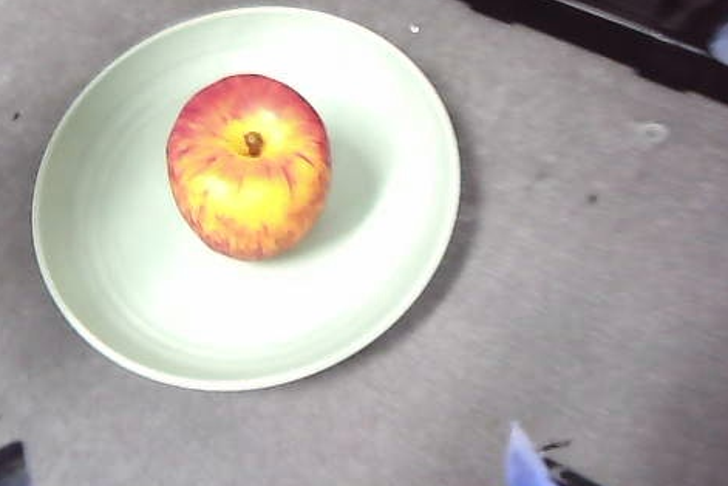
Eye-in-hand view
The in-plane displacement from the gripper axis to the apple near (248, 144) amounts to 1.0 cm left and 4.0 cm up.
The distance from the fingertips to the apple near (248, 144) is 17.6 cm.
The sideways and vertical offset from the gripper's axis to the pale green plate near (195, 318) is 3.6 cm left and 4.0 cm down.
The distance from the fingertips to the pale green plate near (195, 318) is 19.4 cm.
